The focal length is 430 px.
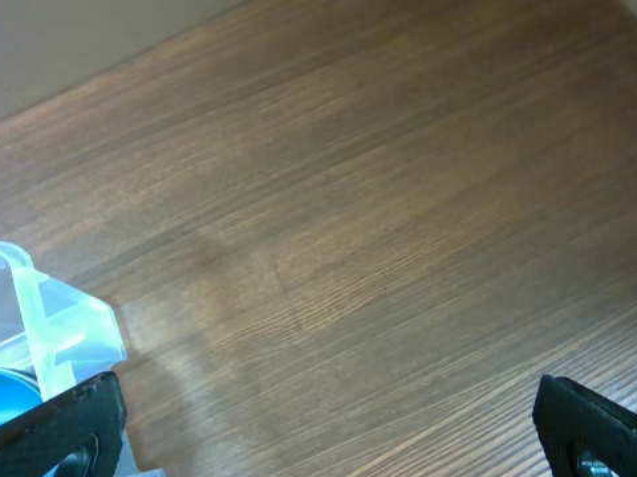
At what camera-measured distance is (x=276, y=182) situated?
1.465 ft

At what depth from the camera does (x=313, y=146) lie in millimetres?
454

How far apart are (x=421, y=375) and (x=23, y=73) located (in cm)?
51.1

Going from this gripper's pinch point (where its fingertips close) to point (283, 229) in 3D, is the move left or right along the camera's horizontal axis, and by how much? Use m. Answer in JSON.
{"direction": "left", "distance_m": 0.039}

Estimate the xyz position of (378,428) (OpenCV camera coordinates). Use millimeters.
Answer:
(53, 165, 369)

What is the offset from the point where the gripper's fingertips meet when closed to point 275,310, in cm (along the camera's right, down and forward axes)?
(-4.4, 3.4, 31.3)

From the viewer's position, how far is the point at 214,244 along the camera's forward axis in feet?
1.424

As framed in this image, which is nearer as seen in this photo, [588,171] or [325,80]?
[588,171]

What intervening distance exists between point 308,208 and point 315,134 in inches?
3.31

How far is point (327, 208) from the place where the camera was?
0.433m

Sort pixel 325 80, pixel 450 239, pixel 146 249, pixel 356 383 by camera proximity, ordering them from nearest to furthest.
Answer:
pixel 356 383 < pixel 450 239 < pixel 146 249 < pixel 325 80

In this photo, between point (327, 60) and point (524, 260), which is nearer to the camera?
point (524, 260)

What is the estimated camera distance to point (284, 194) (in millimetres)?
442

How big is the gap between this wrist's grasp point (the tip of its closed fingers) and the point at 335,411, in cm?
30.6

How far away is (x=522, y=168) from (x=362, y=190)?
162mm

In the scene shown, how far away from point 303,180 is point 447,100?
0.587 feet

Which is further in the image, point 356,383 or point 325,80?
point 325,80

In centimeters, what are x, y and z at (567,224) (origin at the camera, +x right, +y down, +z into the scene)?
(24.1, -1.3, 40.2)

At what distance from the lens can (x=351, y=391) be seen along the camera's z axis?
0.381 metres

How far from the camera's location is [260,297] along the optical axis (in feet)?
1.357

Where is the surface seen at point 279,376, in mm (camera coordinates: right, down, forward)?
(-35, 125, 391)

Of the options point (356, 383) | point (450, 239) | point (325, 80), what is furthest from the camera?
point (325, 80)

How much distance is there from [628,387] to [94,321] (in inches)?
18.34

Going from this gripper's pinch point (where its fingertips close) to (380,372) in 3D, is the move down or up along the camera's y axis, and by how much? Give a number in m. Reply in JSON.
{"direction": "down", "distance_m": 0.086}

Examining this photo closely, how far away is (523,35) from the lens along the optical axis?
0.469 m

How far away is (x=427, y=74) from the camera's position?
18.33 inches

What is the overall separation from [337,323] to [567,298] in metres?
0.213
